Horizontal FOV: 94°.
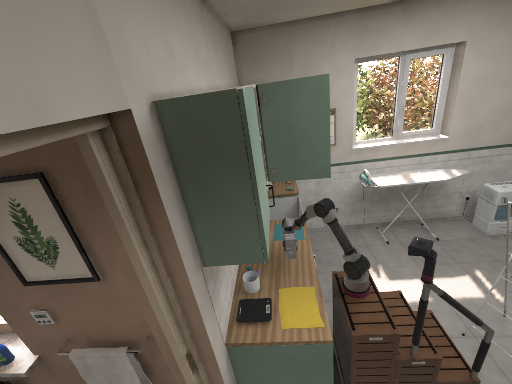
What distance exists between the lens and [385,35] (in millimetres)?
2680

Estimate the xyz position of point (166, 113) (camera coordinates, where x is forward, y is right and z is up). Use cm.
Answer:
(83.7, -31.3, 27.5)

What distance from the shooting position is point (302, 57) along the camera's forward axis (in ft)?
9.252

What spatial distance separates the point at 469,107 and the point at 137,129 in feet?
12.465

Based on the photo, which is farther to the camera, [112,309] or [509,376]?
[509,376]

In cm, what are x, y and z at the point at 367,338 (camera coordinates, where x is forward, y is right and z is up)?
(134.2, 62.6, -82.2)

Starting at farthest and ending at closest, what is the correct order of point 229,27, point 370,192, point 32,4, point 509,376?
point 370,192 > point 229,27 > point 509,376 > point 32,4

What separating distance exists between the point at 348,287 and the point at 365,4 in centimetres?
277.8

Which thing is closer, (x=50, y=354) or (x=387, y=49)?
(x=50, y=354)

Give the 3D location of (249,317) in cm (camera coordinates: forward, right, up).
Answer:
(146.5, -4.0, -76.9)

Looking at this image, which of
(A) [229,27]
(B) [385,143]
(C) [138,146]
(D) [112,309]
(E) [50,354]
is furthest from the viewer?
(B) [385,143]

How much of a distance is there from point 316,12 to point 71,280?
3.055m

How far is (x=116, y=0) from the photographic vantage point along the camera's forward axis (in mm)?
695

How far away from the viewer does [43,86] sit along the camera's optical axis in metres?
0.447

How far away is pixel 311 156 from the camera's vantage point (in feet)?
5.900

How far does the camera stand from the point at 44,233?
1.019m

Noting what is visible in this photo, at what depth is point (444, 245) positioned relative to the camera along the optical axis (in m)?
3.051

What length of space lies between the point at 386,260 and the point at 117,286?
293.9cm

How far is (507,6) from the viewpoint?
2508 mm

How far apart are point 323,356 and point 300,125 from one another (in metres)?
1.452

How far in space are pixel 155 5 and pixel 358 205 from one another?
11.173 ft

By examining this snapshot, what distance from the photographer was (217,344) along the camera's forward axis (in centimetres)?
124.8

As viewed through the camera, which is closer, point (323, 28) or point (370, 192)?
point (323, 28)
